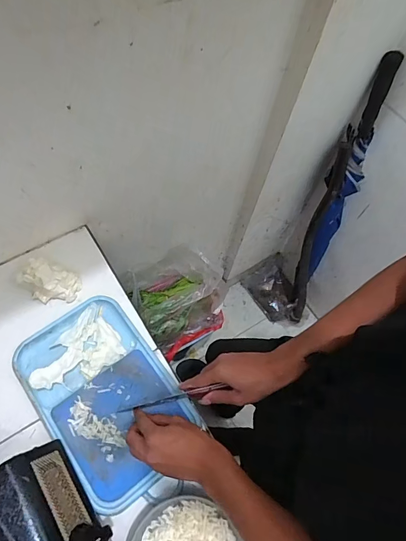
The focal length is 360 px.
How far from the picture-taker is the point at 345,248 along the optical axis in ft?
4.002

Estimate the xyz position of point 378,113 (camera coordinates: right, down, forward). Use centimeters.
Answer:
(41.2, -37.0, 88.1)

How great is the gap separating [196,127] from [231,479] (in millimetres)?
590

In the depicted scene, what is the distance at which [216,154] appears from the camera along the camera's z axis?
0.804 metres

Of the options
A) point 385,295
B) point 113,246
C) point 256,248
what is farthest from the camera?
point 256,248

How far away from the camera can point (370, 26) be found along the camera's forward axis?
69.7 centimetres

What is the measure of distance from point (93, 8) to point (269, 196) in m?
0.718

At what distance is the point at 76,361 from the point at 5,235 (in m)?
0.254

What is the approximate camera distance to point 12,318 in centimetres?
63.7

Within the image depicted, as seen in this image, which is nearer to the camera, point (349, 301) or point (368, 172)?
point (349, 301)

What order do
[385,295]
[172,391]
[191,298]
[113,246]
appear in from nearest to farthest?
[385,295], [172,391], [113,246], [191,298]

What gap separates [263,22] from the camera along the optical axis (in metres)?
0.557

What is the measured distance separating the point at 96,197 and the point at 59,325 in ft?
0.807

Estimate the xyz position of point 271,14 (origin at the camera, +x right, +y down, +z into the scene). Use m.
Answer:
(0.102, -0.384, 0.550)

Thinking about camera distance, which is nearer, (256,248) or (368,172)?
(368,172)

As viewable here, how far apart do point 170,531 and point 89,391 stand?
224mm

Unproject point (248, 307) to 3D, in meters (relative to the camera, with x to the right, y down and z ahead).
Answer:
(0.184, 0.154, 1.512)

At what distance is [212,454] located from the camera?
46.1cm

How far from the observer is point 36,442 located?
1.801ft

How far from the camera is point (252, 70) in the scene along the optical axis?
642 mm

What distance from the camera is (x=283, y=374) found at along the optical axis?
19.59 inches

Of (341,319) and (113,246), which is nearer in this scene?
(341,319)

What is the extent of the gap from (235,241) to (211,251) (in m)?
0.082
